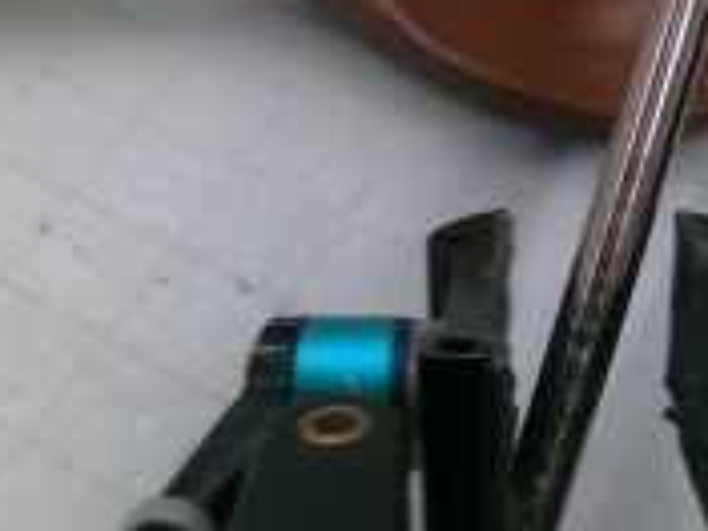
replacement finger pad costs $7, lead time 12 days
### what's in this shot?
A close-up of a black gripper with a bright blue cylindrical part, a shiny metal rod beside its fingers, and part of a reddish-brown round object on a white surface with grid lines.

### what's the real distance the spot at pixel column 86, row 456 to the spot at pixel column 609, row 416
0.085 meters

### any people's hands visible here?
No, there are no hands in view.

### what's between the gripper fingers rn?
A shiny metal rod.

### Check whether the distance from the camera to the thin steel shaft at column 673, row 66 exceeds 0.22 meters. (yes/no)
no

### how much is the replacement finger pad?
$7

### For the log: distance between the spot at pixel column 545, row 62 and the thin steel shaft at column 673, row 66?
0.061 meters

